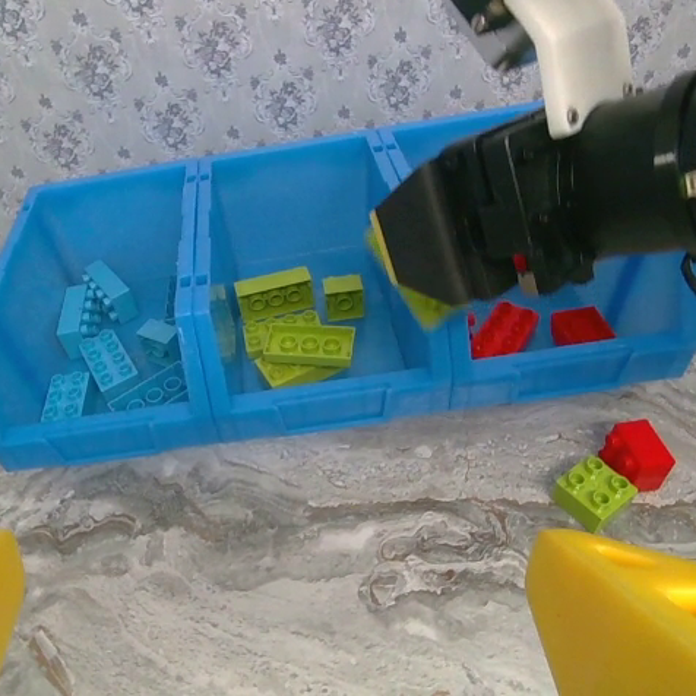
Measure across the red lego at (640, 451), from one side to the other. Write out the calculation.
Physical span ≈ 3.2 cm
Edge pixels: (622, 475), (656, 433)
Span in the image = √((656 − 622)² + (475 − 433)²) = 54 px
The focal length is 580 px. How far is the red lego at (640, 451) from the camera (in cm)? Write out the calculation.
Distance = focal length × physical span / span in the image = 580 × 3.2 / 54 = 34.4 cm
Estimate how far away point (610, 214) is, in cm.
19.8
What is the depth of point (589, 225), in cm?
20.6
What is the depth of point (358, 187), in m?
0.508
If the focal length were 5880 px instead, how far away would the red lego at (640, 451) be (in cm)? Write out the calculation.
Distance = focal length × physical span / span in the image = 5880 × 3.2 / 54 = 348.4 cm
